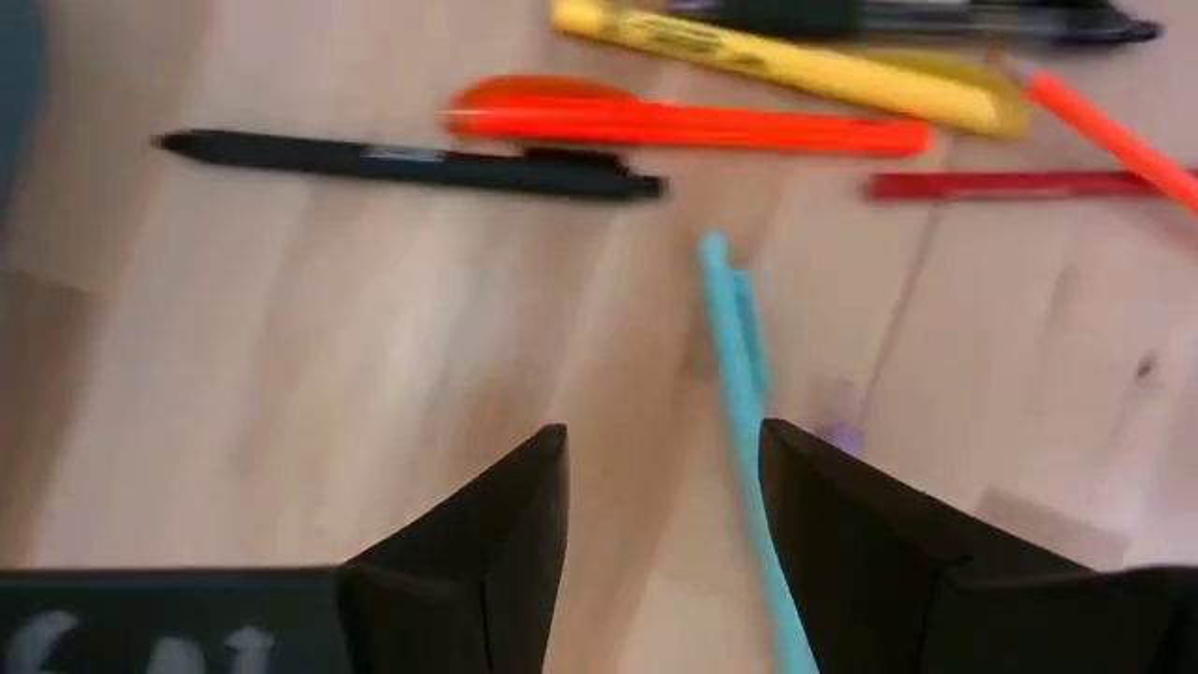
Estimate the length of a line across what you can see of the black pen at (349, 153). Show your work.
Actual size ~ 14.5 cm
Edges: (160, 136), (665, 183)
Apparent size = sqrt((665 - 160)**2 + (183 - 136)**2) = 507 px
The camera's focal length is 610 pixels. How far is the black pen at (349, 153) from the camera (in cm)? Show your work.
Distance from the camera = focal length * actual size / apparent size = 610 * 14.5 / 507 = 17.4 cm
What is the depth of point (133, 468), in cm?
17.8
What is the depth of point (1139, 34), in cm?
17.4
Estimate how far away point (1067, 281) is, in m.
0.179
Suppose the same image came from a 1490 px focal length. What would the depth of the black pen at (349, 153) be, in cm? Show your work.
Distance from the camera = focal length * actual size / apparent size = 1490 * 14.5 / 507 = 42.6 cm
